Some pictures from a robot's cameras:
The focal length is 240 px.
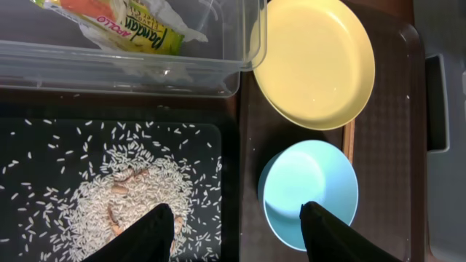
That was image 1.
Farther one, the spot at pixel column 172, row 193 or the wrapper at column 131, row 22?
the spot at pixel column 172, row 193
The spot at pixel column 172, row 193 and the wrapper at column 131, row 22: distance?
around 0.18 metres
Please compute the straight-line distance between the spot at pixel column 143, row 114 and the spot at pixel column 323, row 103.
around 0.23 metres
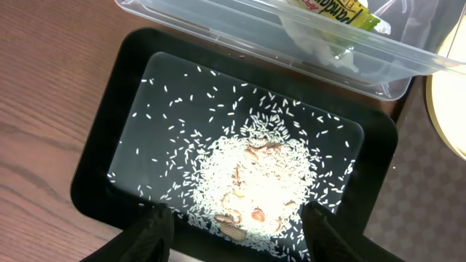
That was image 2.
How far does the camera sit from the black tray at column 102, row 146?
around 0.24 metres
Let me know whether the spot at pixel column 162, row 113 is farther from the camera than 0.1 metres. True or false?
true
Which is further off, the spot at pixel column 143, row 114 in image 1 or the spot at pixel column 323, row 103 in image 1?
the spot at pixel column 323, row 103 in image 1
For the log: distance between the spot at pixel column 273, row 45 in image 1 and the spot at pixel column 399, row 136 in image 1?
around 0.24 metres
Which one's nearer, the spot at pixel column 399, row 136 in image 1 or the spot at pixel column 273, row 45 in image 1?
the spot at pixel column 273, row 45 in image 1
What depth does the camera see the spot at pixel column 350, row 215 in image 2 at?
around 0.24 metres
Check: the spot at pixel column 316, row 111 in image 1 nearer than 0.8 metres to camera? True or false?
true
